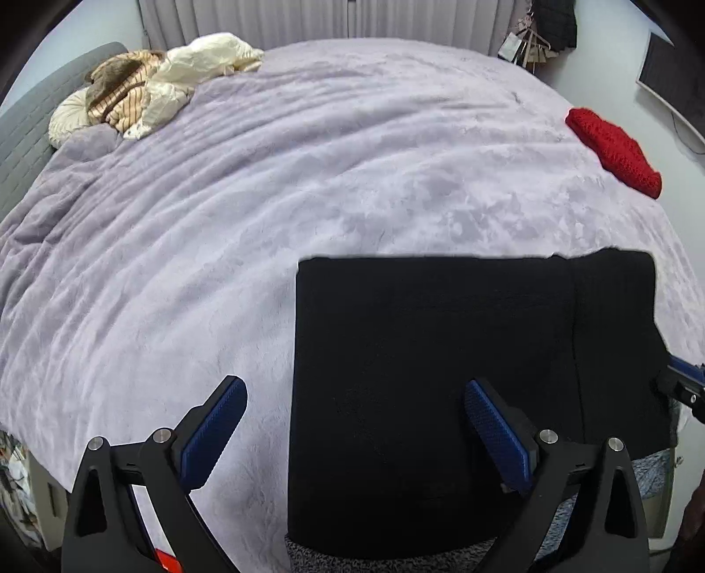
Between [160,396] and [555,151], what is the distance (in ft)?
2.029

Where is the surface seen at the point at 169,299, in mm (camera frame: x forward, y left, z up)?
(213, 173, 0)

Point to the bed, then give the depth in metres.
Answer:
[308,199], 0.271 metres

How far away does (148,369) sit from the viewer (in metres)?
0.179

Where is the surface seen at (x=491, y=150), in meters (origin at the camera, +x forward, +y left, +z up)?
(0.315, -0.197, 0.216)

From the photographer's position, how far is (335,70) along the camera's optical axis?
1.710 ft

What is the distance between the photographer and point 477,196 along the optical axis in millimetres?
269

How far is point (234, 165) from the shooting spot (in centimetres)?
30.6

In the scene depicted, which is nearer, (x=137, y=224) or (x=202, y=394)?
(x=202, y=394)

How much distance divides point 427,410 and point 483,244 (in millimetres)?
172

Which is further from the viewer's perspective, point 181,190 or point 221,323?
point 181,190

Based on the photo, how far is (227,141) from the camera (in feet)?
1.084

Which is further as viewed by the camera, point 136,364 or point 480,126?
point 480,126

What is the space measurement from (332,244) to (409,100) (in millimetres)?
345

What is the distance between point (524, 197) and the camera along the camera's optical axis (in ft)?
0.896

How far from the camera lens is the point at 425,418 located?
0.131 meters

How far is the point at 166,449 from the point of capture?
2.42 inches

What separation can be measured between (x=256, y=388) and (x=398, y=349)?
102 millimetres
